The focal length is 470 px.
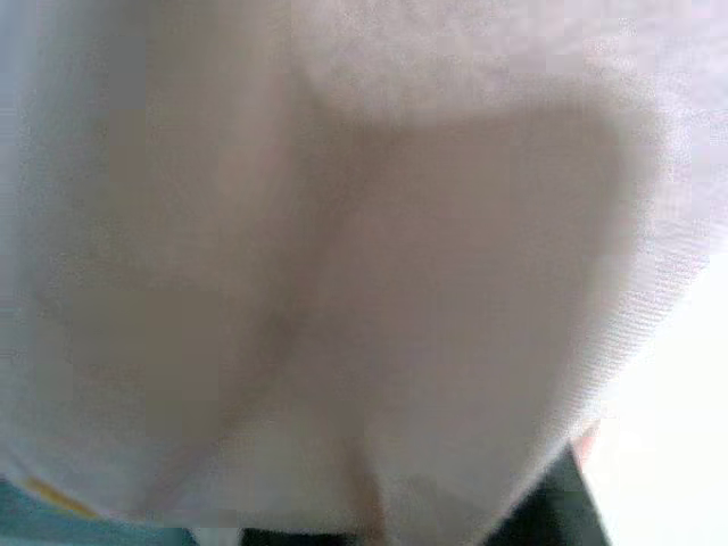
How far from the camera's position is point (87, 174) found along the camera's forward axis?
0.083 m

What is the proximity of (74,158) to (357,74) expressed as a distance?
0.174 ft

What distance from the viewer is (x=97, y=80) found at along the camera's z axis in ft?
0.267

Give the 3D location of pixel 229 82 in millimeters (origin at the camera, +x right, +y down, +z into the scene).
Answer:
(-24, -32, 79)

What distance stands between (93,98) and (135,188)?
0.018 m

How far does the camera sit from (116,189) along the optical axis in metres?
0.083

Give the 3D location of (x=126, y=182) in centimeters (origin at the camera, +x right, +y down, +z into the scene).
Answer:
(-4.3, -1.6, 8.2)

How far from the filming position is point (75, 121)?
83 millimetres

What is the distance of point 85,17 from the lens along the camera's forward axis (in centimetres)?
8.1

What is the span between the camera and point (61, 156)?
0.273ft

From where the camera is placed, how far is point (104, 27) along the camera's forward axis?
8.1cm

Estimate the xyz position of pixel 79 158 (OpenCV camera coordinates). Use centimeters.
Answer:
(-5.2, -2.0, 8.3)

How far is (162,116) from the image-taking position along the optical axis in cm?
8.1

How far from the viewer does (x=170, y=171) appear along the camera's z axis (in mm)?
82

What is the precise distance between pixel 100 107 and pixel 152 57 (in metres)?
0.013
